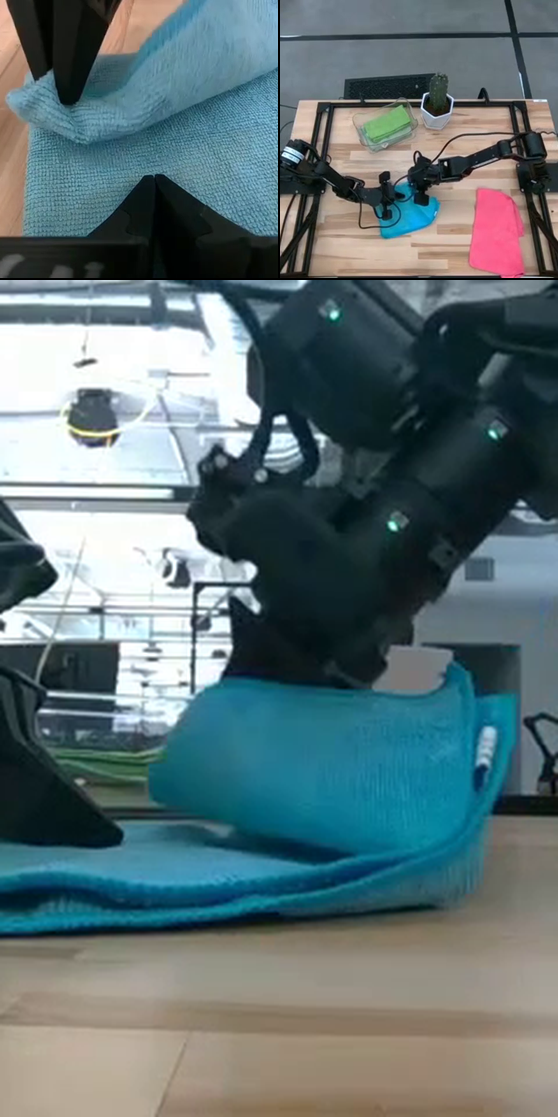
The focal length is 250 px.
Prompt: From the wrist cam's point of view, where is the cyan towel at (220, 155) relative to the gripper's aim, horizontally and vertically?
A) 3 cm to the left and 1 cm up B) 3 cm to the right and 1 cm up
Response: B)

